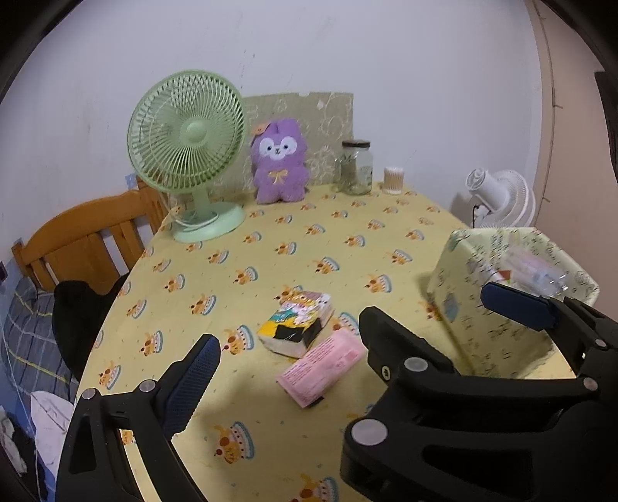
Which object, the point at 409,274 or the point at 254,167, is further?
the point at 254,167

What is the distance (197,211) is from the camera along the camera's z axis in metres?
0.458

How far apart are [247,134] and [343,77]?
310 mm

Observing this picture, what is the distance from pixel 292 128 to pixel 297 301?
0.470 m

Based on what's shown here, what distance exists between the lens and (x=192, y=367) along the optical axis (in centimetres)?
8.2

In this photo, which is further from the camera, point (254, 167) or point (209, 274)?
point (254, 167)

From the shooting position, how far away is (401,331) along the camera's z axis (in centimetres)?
8.0

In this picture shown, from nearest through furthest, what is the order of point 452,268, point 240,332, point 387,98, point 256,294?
point 452,268 → point 240,332 → point 256,294 → point 387,98

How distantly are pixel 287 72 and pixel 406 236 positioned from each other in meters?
0.510

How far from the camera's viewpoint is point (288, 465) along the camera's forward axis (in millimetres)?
137

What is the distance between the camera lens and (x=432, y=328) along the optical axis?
0.785ft

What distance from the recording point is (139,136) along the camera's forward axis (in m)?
0.244

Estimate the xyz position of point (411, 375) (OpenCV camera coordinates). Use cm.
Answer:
(2.7, 2.9, 5.6)

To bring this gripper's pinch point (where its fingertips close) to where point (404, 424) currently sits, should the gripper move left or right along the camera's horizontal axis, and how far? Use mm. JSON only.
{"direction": "right", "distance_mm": 22}

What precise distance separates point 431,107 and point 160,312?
2.886ft

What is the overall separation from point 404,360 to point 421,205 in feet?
1.813

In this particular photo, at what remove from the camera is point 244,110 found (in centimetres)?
34.2

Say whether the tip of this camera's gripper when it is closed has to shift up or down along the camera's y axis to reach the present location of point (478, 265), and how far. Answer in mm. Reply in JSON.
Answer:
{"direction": "up", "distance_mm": 39}

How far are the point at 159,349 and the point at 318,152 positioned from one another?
0.602 m

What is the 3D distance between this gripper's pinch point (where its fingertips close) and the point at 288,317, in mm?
104

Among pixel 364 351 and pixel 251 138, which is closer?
pixel 364 351

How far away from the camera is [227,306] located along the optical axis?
0.936 ft

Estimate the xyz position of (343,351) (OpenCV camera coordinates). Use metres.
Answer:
(0.031, 0.078, 0.218)

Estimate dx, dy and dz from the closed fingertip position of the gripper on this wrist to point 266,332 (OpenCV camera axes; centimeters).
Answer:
(-4.2, 2.5, 8.8)

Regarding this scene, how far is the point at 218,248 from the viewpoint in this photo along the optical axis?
0.402 m

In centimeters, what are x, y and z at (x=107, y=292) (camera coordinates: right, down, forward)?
(-77.0, 8.4, 64.7)

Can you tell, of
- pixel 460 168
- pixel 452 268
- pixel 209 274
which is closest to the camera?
pixel 452 268
